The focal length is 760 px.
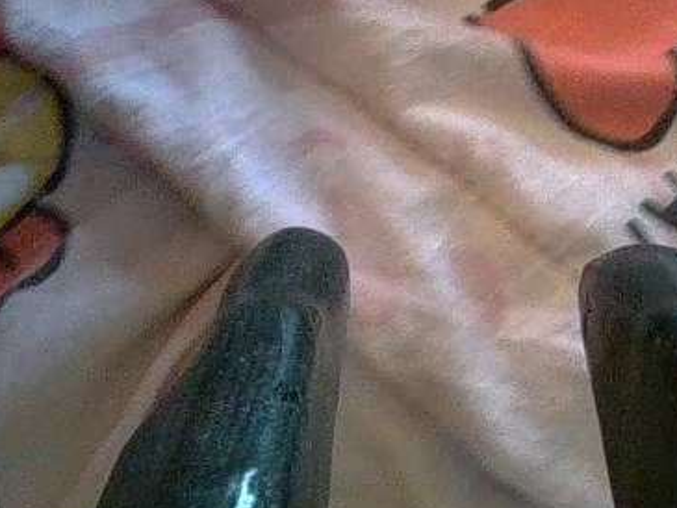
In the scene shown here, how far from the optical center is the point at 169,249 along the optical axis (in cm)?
19.7

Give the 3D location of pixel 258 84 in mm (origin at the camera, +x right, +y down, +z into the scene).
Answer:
(-21, -44, 196)

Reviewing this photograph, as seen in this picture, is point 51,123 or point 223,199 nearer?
point 223,199

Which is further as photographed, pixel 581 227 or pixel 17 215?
pixel 17 215

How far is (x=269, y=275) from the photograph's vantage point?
0.086 meters

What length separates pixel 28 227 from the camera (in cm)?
20.7

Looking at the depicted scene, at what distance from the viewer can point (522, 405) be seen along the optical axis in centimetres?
18.0

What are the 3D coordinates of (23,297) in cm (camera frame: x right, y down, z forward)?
(-8.2, 1.1, 20.2)

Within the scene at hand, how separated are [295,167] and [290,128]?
1.1 centimetres

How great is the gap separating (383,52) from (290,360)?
139 millimetres

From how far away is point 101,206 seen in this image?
0.666 feet

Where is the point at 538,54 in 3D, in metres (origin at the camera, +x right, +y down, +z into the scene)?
(0.052, -0.052, 0.191)

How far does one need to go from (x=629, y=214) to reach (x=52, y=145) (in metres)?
0.155

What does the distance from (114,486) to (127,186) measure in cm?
14.9

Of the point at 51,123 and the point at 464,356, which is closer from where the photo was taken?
the point at 464,356

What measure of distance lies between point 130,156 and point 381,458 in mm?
103

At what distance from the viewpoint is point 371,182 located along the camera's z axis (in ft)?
0.611

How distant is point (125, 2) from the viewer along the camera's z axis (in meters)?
0.208

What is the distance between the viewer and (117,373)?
0.653ft

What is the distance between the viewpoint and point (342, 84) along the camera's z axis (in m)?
0.193
